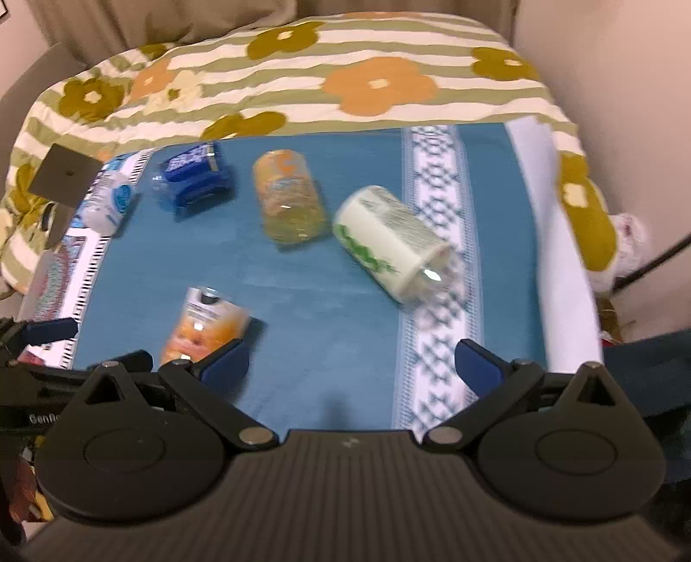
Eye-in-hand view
The real width of the cream cup at (389, 242) is roughly 6.2 centimetres.
Between the orange cup at (203, 327) and the cream cup at (389, 242), the distance is 16.0 centimetres.
The distance between the lens and the orange cup at (203, 327) is 23.2 centimetres.
